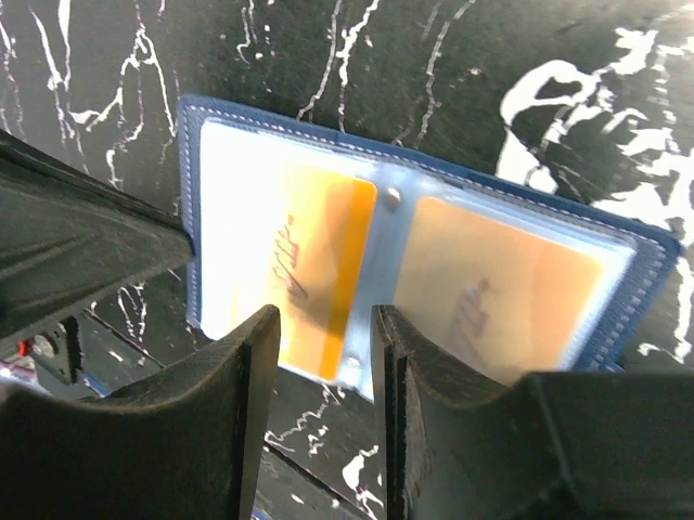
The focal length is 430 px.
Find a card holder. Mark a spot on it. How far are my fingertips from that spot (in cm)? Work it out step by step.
Where the fingertips would meet: pixel (324, 312), depth ≈ 14.9 cm
Card holder: pixel (326, 224), depth ≈ 14.5 cm
Ahead = object depth − fingertip depth = 14.5 − 14.9 = -0.4 cm
Right of the fingertips ≈ 0.1 cm
Down from the fingertips ≈ -3.0 cm
Straight-line distance = √(ahead² + right² + down²) = √((-0.4)² + 0.1² + (-3.0)²) = 3.0 cm
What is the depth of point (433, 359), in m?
0.093
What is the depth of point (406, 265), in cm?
14.0
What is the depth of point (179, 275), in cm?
21.2
